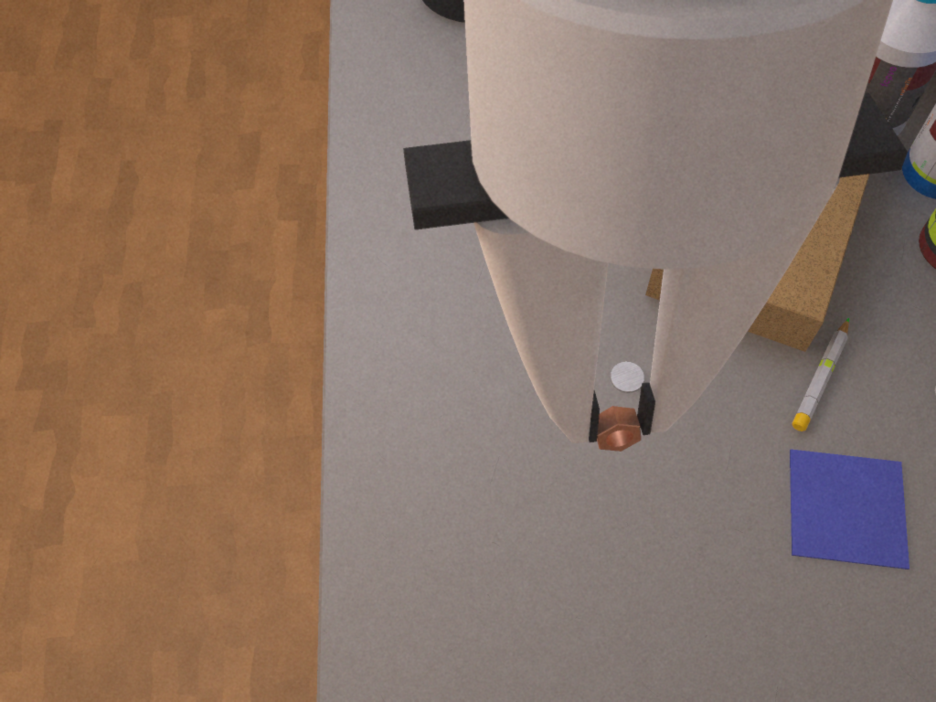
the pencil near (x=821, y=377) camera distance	25.8 inches
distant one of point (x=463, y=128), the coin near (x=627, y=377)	point (x=463, y=128)
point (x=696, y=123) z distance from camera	6.5 inches
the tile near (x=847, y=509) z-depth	24.4 inches
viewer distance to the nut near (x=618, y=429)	11.5 inches
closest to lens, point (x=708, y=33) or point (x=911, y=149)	point (x=708, y=33)
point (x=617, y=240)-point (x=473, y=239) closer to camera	point (x=617, y=240)
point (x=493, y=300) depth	27.4 inches
